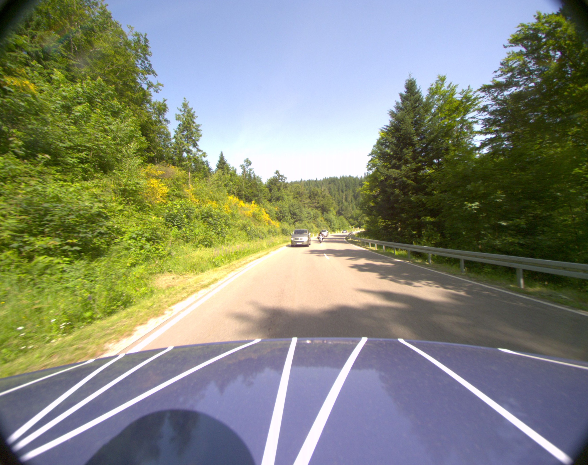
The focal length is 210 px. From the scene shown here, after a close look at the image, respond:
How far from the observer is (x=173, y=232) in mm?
12394

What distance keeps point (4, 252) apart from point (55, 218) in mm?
1687

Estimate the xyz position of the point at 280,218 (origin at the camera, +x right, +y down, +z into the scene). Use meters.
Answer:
(-4.45, -4.70, 61.74)

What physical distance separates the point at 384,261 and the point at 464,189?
16.3ft

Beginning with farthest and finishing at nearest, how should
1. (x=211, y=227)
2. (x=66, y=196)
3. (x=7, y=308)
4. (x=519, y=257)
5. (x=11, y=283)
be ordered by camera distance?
(x=211, y=227) > (x=519, y=257) > (x=66, y=196) > (x=11, y=283) > (x=7, y=308)

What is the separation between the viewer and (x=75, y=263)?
20.7ft

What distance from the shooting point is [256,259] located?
12.8 metres

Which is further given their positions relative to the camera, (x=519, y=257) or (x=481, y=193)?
(x=481, y=193)

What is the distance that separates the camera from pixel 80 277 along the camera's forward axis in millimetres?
4913

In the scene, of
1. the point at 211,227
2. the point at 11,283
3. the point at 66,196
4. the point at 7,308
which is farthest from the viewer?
the point at 211,227

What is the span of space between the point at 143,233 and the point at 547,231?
17328 mm

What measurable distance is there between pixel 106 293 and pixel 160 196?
8.79 m

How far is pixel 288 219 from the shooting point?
2365 inches

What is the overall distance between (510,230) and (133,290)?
51.5ft

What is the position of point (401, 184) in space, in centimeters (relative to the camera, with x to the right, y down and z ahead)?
(1267, -591, 2453)

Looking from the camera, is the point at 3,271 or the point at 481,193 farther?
the point at 481,193

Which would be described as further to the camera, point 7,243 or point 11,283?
point 7,243

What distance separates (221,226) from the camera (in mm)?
21684

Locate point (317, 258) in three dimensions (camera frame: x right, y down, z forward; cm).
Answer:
(143, 148, 1319)

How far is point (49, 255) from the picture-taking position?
19.5 ft

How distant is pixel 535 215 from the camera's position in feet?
28.6

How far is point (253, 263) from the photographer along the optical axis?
11343mm

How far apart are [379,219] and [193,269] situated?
26.6m
